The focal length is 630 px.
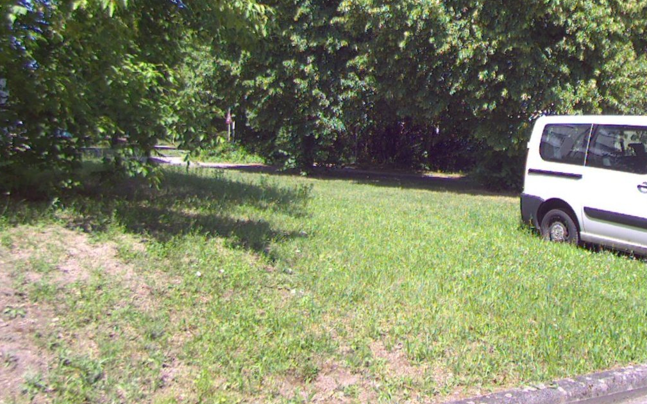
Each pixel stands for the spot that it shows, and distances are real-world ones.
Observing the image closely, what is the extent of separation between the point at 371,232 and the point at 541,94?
33.0 ft

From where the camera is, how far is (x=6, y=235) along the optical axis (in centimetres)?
450

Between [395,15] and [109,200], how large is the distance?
11500 millimetres

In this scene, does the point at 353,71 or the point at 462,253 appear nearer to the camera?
the point at 462,253

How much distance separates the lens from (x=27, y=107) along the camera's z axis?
5357 mm

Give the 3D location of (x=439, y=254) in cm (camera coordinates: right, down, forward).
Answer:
(121, 52, 653)

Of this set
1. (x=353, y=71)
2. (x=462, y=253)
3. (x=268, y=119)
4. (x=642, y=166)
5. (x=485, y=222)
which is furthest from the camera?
(x=268, y=119)

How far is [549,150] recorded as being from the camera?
896 centimetres

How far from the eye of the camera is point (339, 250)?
19.5ft

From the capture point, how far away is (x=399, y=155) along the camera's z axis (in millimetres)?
35838

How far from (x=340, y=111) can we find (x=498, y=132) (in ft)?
19.4

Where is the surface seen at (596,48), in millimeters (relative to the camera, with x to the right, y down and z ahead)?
(6852, -3677, 15070)

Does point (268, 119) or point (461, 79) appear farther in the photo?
point (268, 119)

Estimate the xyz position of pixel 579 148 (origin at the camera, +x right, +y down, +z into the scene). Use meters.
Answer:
(3.48, -0.69, 8.26)

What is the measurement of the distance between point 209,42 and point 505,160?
11.5 m

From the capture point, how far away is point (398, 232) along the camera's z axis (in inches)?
298

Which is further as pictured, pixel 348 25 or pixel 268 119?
pixel 268 119

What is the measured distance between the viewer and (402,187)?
1663 centimetres

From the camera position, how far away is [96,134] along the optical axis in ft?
20.5

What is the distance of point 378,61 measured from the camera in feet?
60.9

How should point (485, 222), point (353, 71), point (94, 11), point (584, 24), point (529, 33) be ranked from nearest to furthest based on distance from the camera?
point (94, 11), point (485, 222), point (584, 24), point (529, 33), point (353, 71)

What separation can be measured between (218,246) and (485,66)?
454 inches

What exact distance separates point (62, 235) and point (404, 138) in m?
27.9
